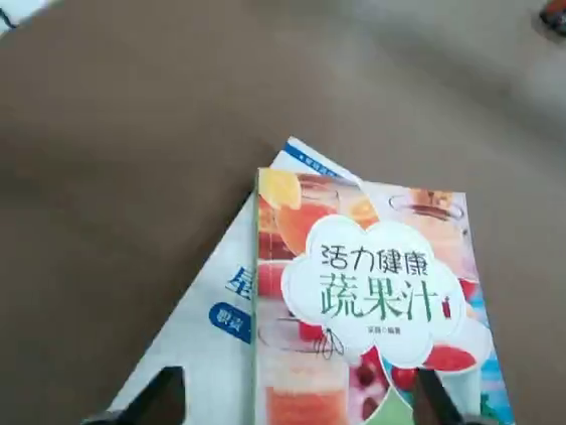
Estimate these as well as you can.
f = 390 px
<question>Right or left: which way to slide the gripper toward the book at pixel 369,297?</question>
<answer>right</answer>
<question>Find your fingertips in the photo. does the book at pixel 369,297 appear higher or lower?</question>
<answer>higher</answer>
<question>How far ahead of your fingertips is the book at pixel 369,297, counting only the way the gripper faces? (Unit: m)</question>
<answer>0.122</answer>
